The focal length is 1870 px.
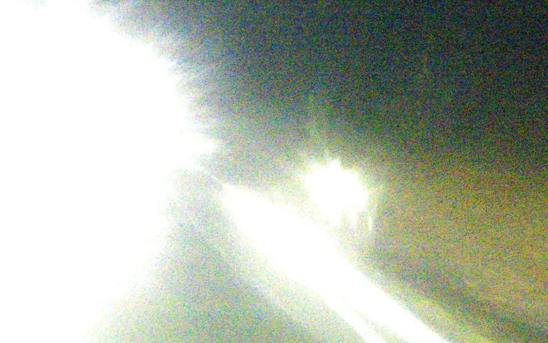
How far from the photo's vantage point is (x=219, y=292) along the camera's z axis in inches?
670

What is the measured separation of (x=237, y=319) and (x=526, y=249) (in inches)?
189

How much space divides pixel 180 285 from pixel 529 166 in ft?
21.6

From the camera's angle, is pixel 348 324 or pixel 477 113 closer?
pixel 348 324

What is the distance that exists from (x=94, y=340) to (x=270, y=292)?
4235mm

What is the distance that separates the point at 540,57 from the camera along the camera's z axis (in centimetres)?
3192

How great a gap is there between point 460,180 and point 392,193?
3.28 m

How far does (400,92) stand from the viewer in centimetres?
4988

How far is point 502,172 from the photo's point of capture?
2357 centimetres

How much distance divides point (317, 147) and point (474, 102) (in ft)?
33.2

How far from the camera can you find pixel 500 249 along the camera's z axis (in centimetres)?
1904

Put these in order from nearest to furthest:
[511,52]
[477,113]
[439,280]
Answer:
[439,280], [477,113], [511,52]

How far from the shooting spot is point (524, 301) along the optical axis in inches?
633

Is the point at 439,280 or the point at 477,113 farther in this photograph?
the point at 477,113

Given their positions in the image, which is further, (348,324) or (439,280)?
(439,280)

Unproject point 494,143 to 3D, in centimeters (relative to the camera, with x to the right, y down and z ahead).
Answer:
(327, -42, 2797)

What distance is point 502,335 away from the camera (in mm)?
12552

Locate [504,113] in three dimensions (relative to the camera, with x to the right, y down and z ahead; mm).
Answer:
(3786, -955, 31011)

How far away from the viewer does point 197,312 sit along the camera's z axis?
50.4ft

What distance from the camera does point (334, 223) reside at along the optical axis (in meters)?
26.2

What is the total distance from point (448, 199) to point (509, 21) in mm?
11118

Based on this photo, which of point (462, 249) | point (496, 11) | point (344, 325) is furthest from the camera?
point (496, 11)

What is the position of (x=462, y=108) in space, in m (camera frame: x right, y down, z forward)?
(3.58, -1.19, 35.85)
